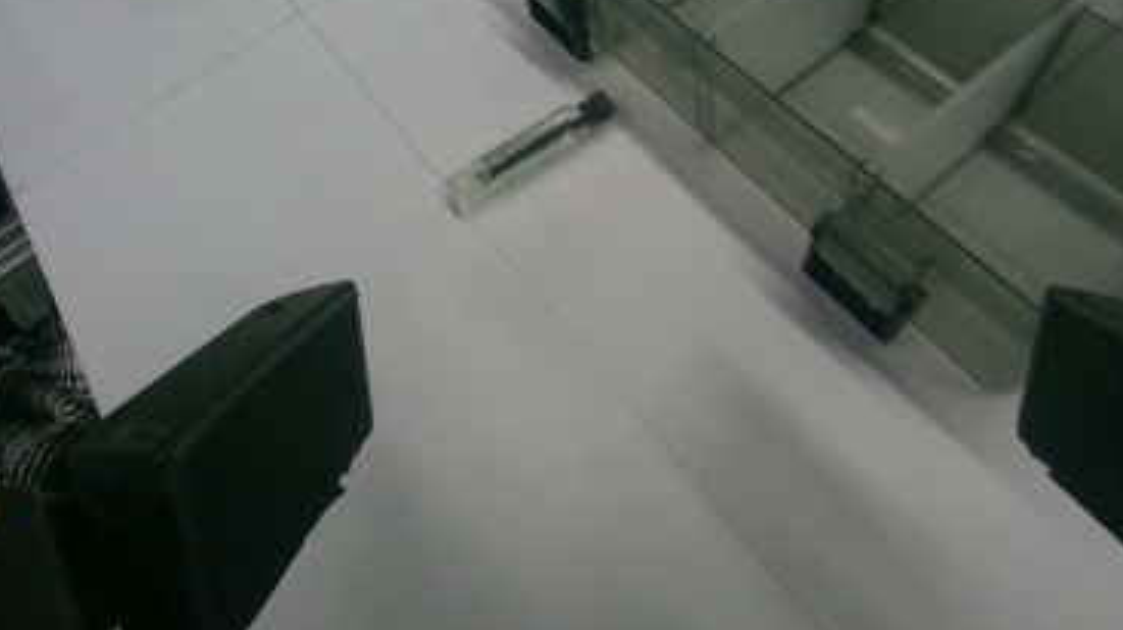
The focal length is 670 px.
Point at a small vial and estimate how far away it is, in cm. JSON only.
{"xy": [537, 145], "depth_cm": 18.6}
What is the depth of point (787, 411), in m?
0.153
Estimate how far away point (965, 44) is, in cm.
17.1
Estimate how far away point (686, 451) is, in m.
0.152
